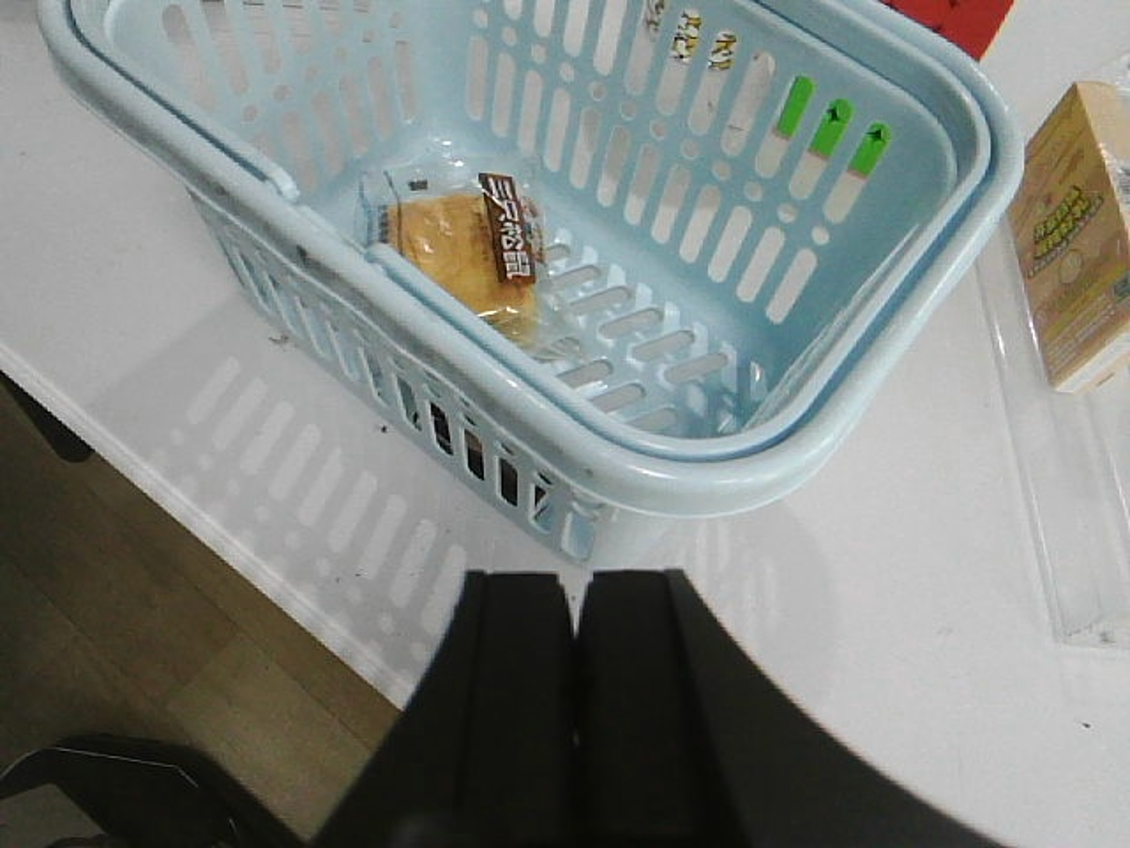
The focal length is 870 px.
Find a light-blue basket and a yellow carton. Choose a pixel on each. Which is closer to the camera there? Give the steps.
Light-blue basket: pixel (774, 177), depth ≈ 39.8 cm
Yellow carton: pixel (1069, 216), depth ≈ 48.3 cm
Depths: 39.8 < 48.3
Answer: light-blue basket
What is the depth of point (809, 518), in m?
0.438
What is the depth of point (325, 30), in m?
0.415
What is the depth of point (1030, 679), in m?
0.409
